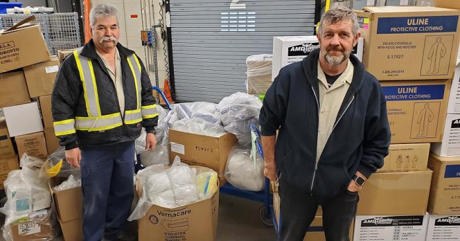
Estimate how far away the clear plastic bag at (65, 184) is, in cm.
248.2
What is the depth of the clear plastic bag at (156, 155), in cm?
302.0
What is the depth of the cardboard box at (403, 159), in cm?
211.9
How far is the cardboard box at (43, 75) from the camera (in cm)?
282.6
